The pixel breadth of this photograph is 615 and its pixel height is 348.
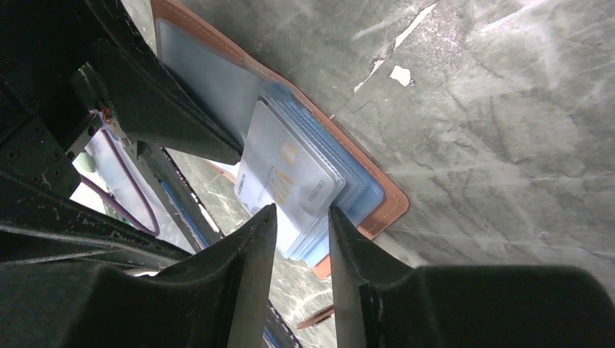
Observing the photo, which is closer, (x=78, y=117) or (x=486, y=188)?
(x=486, y=188)

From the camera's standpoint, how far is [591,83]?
7.3 centimetres

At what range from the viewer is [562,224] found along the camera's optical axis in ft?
0.30

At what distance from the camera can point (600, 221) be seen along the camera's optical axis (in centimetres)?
8.4

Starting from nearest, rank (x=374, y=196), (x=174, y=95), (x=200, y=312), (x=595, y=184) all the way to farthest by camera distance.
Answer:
(x=200, y=312) < (x=595, y=184) < (x=374, y=196) < (x=174, y=95)

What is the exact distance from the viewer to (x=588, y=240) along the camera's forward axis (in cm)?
8.8

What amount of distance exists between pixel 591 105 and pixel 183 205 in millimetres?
363

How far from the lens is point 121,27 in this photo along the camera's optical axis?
0.484 ft

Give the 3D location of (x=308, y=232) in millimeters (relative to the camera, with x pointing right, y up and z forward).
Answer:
(0, -31, 166)

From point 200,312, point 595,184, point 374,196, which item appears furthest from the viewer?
point 374,196

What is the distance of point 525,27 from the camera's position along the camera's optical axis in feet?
0.25

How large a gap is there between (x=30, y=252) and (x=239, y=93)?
0.372ft

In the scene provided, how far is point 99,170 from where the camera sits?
0.73 m

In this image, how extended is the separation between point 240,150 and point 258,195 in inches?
1.11

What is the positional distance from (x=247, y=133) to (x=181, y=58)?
0.06m

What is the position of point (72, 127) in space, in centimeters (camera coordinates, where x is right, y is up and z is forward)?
(-12.7, 2.5, 17.1)

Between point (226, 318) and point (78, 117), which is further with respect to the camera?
point (78, 117)

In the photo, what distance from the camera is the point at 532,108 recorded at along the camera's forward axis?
8.3cm

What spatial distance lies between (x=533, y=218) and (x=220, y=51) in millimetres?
153

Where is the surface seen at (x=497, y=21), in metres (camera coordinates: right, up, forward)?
(0.049, 0.040, 0.080)

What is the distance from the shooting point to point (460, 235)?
0.12 m

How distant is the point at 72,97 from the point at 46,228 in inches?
3.61

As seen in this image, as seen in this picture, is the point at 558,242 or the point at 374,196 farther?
the point at 374,196
